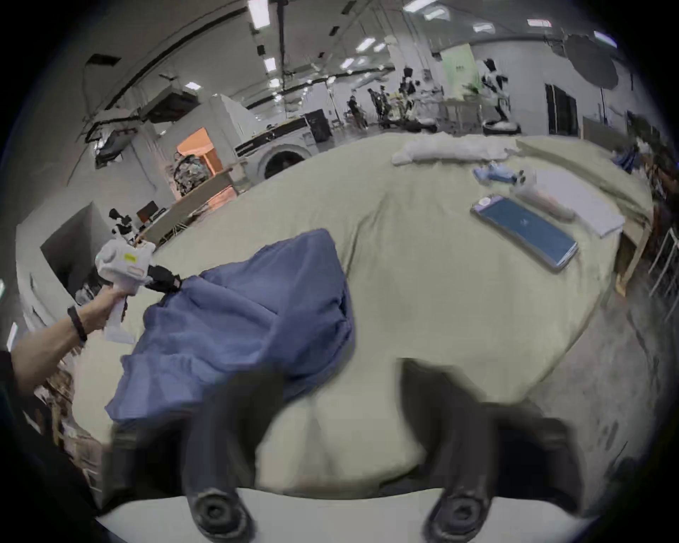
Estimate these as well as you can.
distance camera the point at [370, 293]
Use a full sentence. The range from the camera to the point at [370, 293] is 0.209 m.
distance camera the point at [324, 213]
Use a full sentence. The range from the camera to the point at [324, 213] is 0.376 m.
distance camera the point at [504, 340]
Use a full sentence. The range from the camera to the point at [504, 340] is 0.122 m.
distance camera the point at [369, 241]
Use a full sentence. The range from the camera to the point at [369, 241] is 0.269 m.
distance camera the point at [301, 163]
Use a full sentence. The range from the camera to the point at [301, 163] is 0.916 m.
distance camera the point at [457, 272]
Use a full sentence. The range from the camera to the point at [457, 272] is 0.186 m.
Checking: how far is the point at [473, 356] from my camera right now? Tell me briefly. The scene depth at the point at [473, 356] is 0.127 m.
